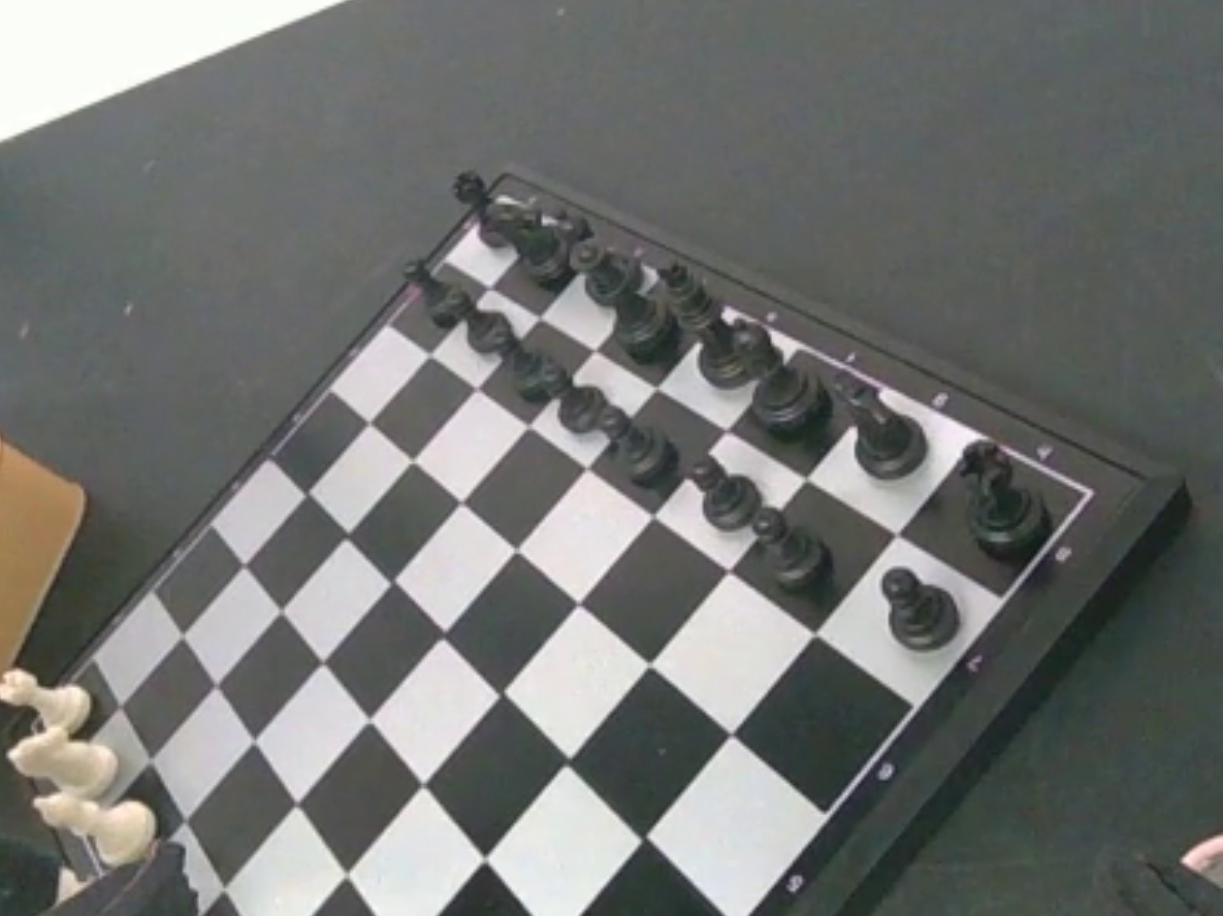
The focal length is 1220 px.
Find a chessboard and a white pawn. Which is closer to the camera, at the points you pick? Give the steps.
Chessboard: pixel (540, 704), depth ~ 32.2 cm
White pawn: pixel (119, 833), depth ~ 36.2 cm
Depths: 32.2 < 36.2
Closer to the camera: chessboard
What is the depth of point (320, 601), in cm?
38.4
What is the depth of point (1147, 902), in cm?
8.3
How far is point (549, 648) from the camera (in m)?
0.329
